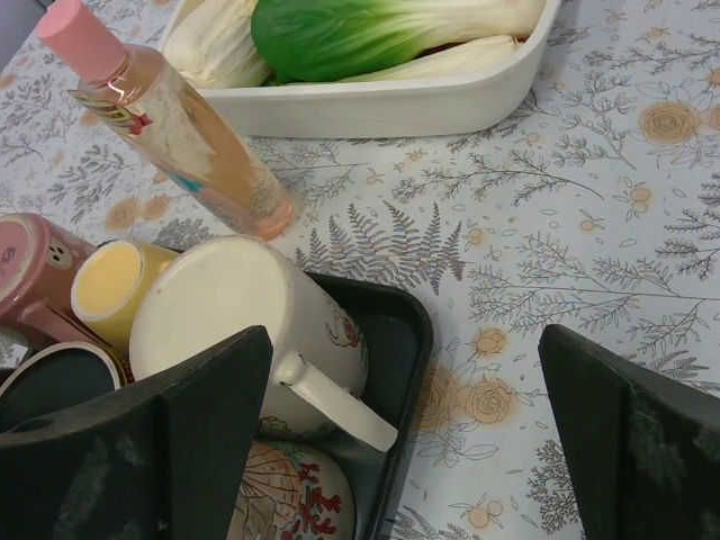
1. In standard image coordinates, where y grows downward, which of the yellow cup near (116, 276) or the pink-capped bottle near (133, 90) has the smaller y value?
the pink-capped bottle
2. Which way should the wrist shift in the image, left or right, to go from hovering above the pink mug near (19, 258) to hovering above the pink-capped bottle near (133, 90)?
right
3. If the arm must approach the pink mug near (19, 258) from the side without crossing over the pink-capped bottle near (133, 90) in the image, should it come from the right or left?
left
